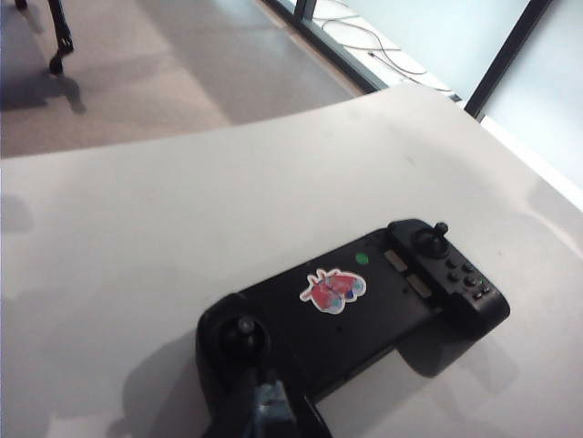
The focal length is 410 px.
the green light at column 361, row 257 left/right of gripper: right
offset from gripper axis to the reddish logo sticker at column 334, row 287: 33 millimeters right and 104 millimeters down
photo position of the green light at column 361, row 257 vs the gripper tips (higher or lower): higher
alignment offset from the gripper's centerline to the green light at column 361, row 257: 55 millimeters right and 100 millimeters down
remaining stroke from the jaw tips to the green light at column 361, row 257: 200 millimeters
